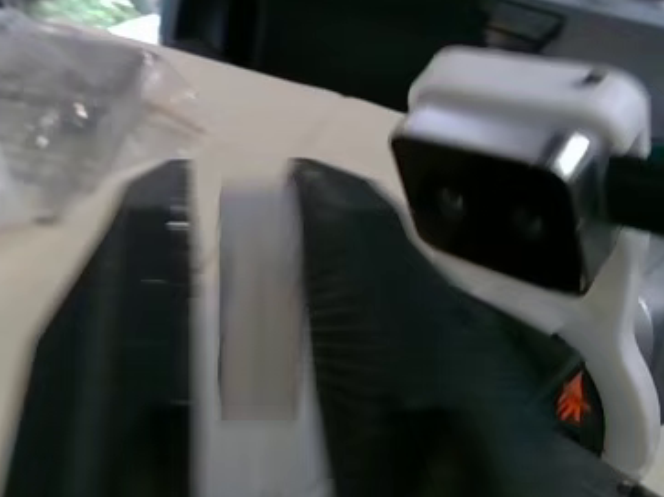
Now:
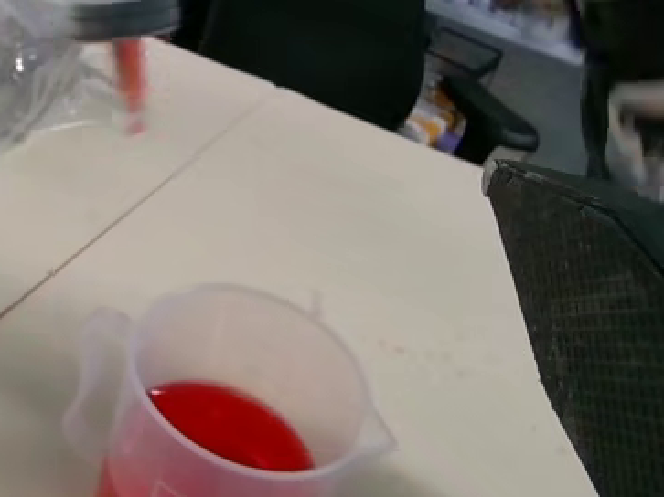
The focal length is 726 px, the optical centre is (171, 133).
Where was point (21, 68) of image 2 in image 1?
[84, 115]
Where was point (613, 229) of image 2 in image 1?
on the gripper
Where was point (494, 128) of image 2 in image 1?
hidden
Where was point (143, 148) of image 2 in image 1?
[216, 184]
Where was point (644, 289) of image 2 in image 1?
on the gripper
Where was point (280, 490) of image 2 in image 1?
out of view
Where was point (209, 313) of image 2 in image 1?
hidden
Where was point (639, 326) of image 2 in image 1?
on the gripper
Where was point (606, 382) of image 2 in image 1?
on the gripper
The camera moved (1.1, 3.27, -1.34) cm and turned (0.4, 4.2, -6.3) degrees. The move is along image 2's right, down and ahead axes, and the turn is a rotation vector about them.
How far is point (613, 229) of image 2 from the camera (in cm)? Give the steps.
Same point in image 1: it moves with the camera, so can't triangulate
Depth by eye ≈ 7.3 cm
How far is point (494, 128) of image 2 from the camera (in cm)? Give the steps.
Same point in image 1: hidden, so can't triangulate
Depth by eye ≈ 108.4 cm
